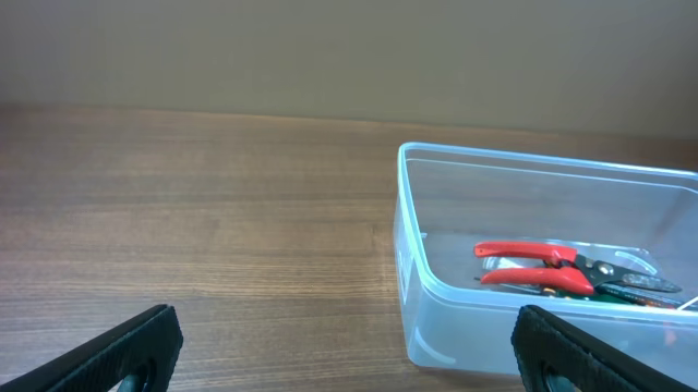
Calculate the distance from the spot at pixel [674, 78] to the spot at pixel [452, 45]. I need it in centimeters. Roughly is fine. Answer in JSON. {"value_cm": 43}
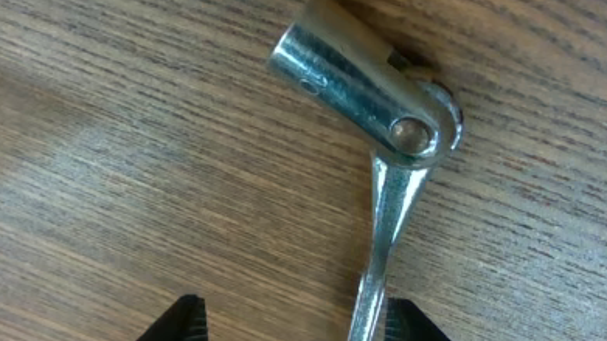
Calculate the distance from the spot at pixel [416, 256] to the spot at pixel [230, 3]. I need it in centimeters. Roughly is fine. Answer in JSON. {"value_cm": 7}
